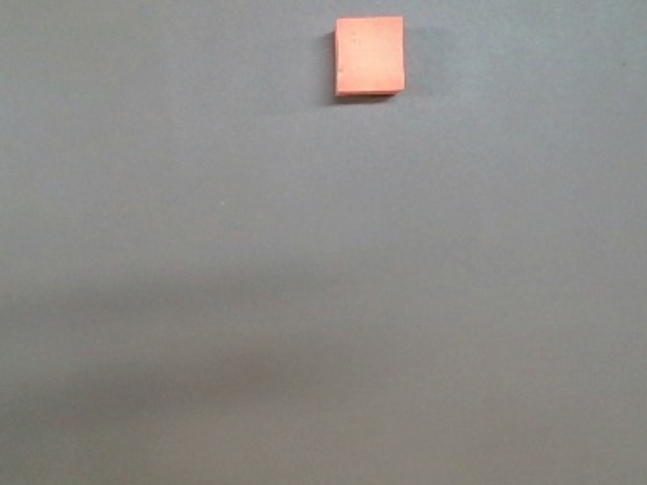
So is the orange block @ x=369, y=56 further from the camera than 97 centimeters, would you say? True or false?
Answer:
false
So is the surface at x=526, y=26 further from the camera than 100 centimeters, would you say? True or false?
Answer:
false
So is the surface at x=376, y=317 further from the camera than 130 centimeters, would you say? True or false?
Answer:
false
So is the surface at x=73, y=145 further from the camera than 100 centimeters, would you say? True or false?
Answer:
false
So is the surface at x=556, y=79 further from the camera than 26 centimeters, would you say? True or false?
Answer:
true
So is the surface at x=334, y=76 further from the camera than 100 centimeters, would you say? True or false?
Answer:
false
